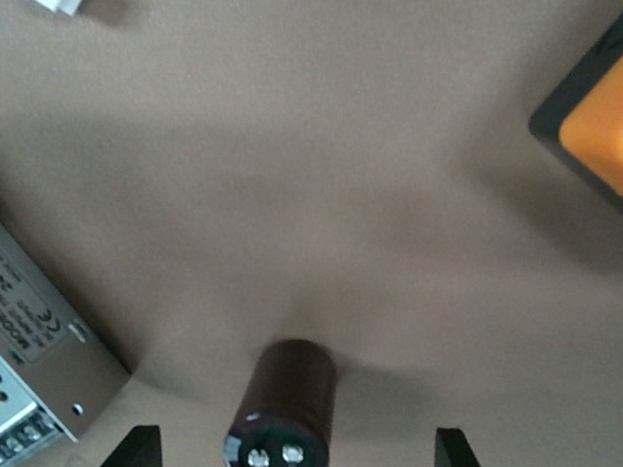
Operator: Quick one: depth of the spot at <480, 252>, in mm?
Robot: 171mm
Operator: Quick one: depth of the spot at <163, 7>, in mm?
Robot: 162mm
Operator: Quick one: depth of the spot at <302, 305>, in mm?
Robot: 182mm
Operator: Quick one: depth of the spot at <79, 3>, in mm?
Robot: 154mm
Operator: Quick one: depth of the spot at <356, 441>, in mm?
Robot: 193mm
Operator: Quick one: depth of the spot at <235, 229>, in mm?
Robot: 178mm
